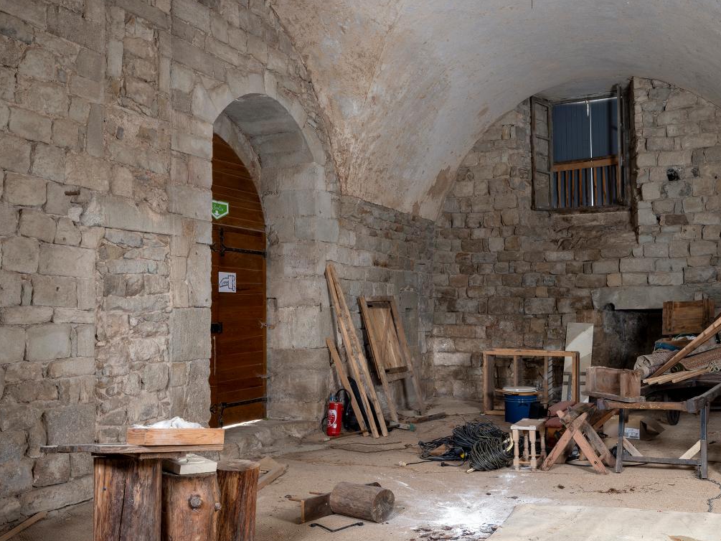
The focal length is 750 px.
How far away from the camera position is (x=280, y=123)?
684cm

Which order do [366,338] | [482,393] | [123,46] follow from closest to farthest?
[123,46]
[366,338]
[482,393]

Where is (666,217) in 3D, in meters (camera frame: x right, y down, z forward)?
(3.58, -0.63, 8.51)

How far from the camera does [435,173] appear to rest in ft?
29.9

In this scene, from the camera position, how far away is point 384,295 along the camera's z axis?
8.22m

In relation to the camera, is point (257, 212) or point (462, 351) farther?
point (462, 351)

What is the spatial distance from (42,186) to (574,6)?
199 inches

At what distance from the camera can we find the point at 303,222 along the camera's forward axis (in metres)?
7.10

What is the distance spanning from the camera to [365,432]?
7077mm

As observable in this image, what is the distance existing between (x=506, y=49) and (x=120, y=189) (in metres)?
4.62

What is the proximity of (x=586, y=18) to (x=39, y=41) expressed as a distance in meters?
5.04

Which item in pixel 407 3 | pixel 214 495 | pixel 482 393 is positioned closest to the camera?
pixel 214 495

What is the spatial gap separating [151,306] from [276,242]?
2.23 metres

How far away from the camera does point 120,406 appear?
16.0 feet

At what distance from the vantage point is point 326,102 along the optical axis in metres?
7.16

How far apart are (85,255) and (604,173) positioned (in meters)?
6.83

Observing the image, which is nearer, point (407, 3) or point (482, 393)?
point (407, 3)

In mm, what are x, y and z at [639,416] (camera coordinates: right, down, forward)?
(2723, 1425, 7082)

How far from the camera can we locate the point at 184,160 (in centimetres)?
549

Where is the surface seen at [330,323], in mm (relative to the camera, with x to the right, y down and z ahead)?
(-281, 507, 7206)

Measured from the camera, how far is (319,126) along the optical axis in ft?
23.5

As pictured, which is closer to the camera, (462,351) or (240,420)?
(240,420)

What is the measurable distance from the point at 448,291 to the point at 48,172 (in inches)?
239
